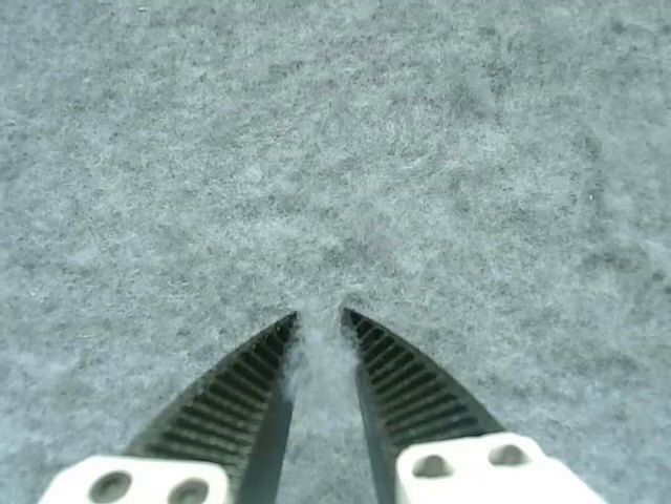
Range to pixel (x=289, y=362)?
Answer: about 0.117 m
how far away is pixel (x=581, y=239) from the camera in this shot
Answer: about 0.162 m
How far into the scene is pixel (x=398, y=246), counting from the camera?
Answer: about 0.164 m
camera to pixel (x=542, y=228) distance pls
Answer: about 0.164 m
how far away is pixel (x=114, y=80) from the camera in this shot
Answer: about 0.185 m
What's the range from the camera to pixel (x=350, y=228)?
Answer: about 0.166 m
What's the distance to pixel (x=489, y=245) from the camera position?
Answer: about 0.163 m
